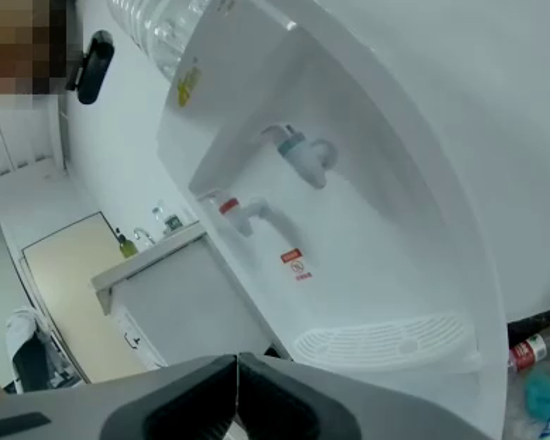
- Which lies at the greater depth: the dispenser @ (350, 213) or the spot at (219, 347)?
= spot at (219, 347)
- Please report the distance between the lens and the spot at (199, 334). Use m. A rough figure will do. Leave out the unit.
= 0.64
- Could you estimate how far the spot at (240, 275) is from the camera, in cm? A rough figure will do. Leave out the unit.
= 31
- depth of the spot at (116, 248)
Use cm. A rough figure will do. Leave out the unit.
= 171
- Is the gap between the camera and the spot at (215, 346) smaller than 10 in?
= No.
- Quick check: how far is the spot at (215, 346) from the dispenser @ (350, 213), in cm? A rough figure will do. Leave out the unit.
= 70
